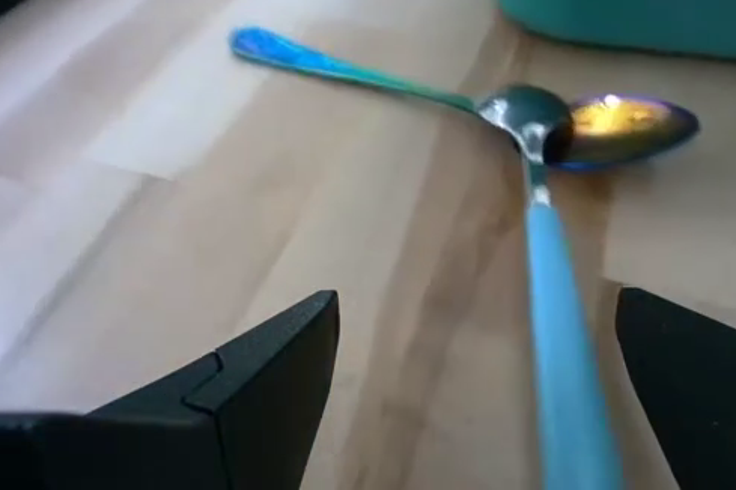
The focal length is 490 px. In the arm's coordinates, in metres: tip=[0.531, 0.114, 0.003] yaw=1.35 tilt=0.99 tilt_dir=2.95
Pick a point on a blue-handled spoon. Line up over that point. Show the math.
Blue-handled spoon: at (559, 323)
Going straight down, the gripper lands at: (478, 338)
Error right in the image ~ 0.018 m
Error up in the image ~ -0.002 m
Image right, in the arm's axes = (cos(yaw), sin(yaw)) = (cos(1.35), sin(1.35)) = (0.219, 0.976)
Image up, in the arm's axes = (-sin(yaw), cos(yaw)) = (-0.976, 0.219)
Move = error right * image right + error up * image up = 0.018 * (0.219, 0.976) + (-0.002) * (-0.976, 0.219) = (0.006, 0.017) m
Target = tip + move = (0.531, 0.114) + (0.006, 0.017) = (0.537, 0.131) m
Length of the move = sqrt(0.006**2 + 0.017**2) = 0.018 m
Lined up before the move (within 0.02 m)? 0.018 < 0.02, so yes
